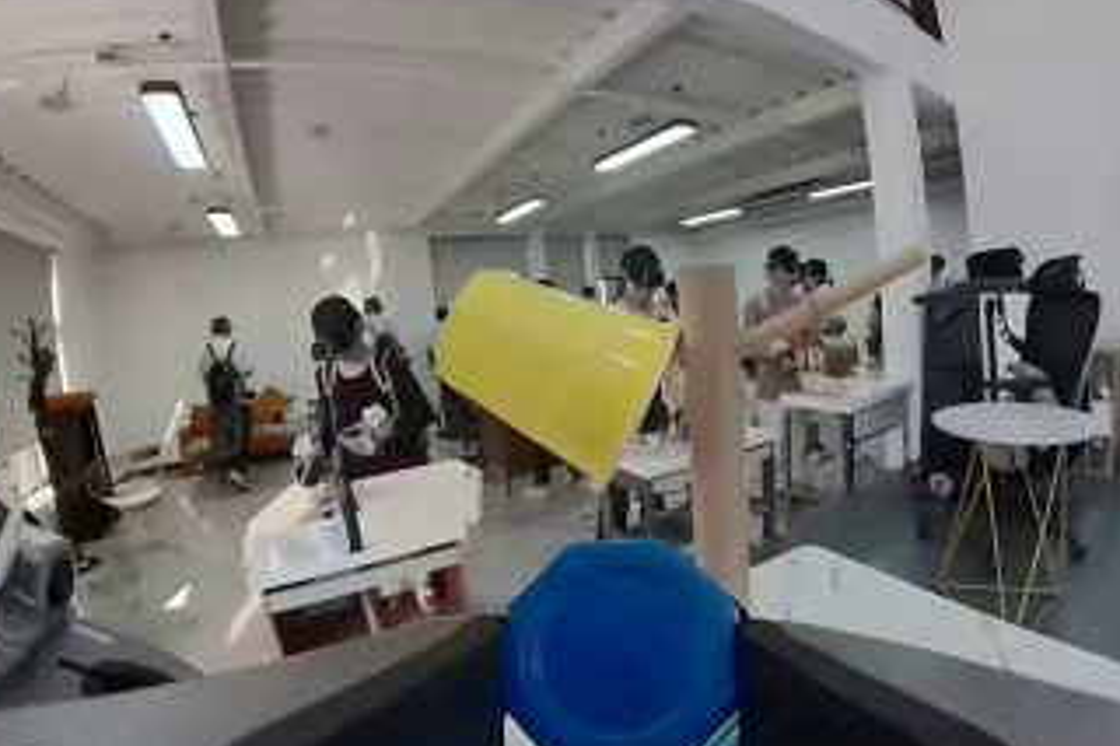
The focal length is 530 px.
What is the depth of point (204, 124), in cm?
264.5
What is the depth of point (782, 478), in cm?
295.2
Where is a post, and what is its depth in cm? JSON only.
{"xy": [705, 288], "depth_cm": 18.3}
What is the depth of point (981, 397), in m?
2.15
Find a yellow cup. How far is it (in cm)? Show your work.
Position in the image: (572, 373)
Opposite edges: (515, 425), (578, 299)
Apparent span = √((578 − 515)² + (425 − 299)²) = 141 px
Physical span ≈ 5.2 cm
Depth = focal length × physical span / apparent span = 530 × 5.2 / 141 = 19.5 cm
